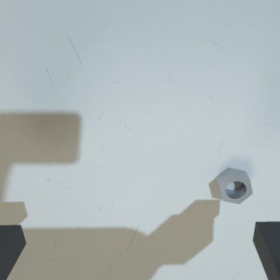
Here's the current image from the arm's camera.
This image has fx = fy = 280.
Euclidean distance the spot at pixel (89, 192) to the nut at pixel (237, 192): 8.2 centimeters
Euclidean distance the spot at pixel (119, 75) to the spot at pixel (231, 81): 5.2 centimeters
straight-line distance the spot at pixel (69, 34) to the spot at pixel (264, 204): 13.4 centimeters
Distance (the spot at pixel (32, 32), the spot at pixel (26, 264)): 14.1 centimeters
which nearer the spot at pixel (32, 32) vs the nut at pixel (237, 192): the spot at pixel (32, 32)
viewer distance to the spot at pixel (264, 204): 15.6 centimeters
